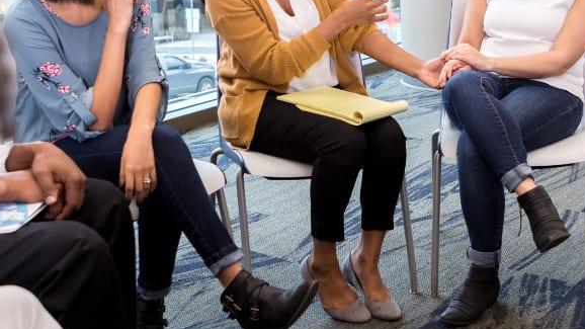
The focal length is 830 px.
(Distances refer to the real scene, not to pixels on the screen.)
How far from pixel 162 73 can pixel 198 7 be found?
2.76m

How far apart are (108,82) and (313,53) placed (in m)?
0.58

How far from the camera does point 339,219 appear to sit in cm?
229

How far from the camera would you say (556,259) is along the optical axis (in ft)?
8.86

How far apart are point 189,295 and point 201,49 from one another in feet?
8.74

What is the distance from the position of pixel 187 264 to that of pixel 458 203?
45.3 inches

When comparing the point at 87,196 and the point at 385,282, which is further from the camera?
the point at 385,282

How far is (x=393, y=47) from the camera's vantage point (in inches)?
104

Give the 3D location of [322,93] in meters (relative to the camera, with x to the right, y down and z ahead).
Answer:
(0.09, -0.21, 2.42)

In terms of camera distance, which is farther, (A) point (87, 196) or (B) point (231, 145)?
(B) point (231, 145)

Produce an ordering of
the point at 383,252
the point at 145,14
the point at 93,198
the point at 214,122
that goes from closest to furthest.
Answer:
the point at 93,198, the point at 145,14, the point at 383,252, the point at 214,122

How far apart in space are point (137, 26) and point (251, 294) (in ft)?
2.55

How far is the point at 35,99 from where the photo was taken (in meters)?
2.11

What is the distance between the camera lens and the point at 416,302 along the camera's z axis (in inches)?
97.3

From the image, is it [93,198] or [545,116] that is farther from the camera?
[545,116]

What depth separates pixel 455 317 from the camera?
7.50 ft

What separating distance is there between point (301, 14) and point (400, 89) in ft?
10.2

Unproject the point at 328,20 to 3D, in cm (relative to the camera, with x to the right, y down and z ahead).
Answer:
(10, -41, 237)

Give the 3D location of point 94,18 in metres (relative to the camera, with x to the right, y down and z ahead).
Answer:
(-0.51, -0.38, 2.21)

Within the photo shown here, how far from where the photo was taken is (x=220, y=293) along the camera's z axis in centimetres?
264

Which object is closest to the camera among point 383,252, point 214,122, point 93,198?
point 93,198

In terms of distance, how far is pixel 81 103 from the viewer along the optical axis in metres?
2.09

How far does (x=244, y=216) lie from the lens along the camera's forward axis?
7.88ft
